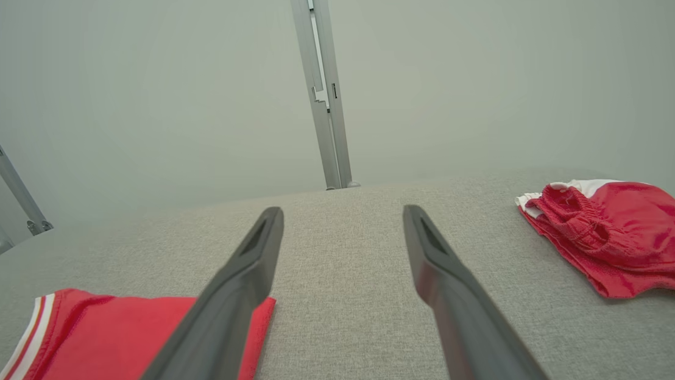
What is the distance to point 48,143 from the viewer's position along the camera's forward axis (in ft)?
2.437

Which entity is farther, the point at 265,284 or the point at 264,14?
the point at 264,14

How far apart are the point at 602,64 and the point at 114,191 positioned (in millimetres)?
1159

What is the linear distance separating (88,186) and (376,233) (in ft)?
2.827

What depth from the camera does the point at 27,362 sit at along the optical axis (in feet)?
0.759

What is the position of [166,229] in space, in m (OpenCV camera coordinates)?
(-0.255, 0.059, 0.438)

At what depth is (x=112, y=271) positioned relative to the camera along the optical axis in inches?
14.37

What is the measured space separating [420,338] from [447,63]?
53.0 cm

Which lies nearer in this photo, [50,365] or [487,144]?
[50,365]

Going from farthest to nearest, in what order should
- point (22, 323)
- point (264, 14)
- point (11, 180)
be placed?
point (11, 180)
point (264, 14)
point (22, 323)

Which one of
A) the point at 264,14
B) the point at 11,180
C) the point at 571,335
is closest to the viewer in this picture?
the point at 571,335

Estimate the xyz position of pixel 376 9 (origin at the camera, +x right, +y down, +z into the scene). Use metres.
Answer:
(0.072, -0.336, 0.557)

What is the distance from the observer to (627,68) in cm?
55.5

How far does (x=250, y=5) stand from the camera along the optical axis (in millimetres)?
561

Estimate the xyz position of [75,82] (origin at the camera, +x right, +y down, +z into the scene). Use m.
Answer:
(-0.606, -0.248, 0.658)

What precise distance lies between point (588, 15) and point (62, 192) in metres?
1.316

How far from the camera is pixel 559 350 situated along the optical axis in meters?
0.210

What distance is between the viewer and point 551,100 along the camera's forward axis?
23.60 inches

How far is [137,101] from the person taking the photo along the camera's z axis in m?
0.665

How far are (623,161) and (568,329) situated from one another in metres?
0.604

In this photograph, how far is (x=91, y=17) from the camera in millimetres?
593

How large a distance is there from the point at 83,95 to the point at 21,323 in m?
0.573

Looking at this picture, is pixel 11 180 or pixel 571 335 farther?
pixel 11 180
